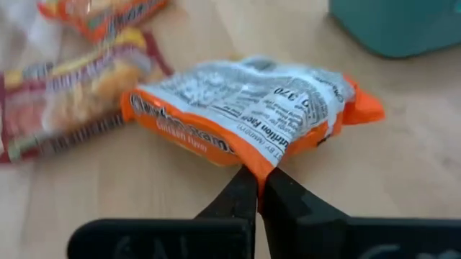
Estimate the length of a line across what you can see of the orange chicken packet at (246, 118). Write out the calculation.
Real size ≈ 12.7 cm
Opposite edges: (125, 92), (330, 136)
Size in the image = √((330 - 125)² + (136 - 92)²) = 210 px
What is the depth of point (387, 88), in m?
0.203
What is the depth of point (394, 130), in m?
0.178
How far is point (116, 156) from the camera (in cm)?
18.0
